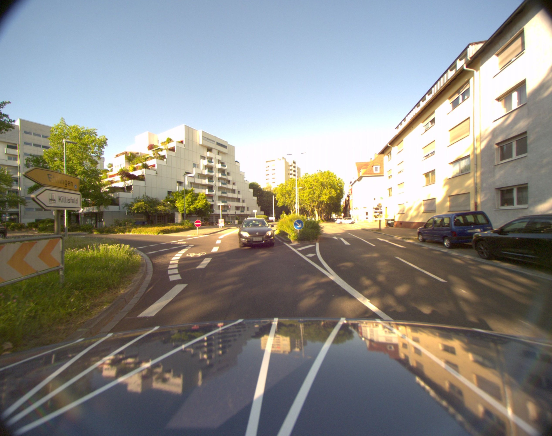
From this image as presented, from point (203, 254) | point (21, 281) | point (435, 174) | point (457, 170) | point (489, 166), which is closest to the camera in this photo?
point (21, 281)

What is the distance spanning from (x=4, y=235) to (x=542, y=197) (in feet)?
120

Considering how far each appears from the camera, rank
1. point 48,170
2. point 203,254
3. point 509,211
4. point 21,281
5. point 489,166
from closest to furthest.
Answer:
1. point 21,281
2. point 203,254
3. point 509,211
4. point 489,166
5. point 48,170

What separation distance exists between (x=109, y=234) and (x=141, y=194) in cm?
2468

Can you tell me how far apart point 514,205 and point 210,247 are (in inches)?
684

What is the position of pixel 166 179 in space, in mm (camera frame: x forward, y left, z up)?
(46708, 25946, 9121)

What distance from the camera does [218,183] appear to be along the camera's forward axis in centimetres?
5953

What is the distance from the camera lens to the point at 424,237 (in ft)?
39.2

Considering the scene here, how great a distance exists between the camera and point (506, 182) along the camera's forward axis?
11563mm

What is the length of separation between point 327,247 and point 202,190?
166 feet

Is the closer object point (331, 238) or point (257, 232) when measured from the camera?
point (257, 232)

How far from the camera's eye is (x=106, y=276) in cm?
484

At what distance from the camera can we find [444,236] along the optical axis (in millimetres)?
10028

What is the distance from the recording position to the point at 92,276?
4.72m

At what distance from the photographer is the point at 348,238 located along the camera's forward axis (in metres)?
15.3

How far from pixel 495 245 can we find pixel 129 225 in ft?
97.3

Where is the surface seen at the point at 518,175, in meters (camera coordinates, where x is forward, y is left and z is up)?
(10.83, -13.23, 2.34)

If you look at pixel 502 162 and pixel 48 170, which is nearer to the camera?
pixel 502 162

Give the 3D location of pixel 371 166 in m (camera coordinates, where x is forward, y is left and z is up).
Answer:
(49.27, -23.78, 12.64)

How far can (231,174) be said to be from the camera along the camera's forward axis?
65.6m

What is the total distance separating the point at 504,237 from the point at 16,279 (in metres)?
12.0

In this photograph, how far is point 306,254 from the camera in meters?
8.39

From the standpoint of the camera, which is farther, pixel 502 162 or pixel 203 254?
pixel 502 162
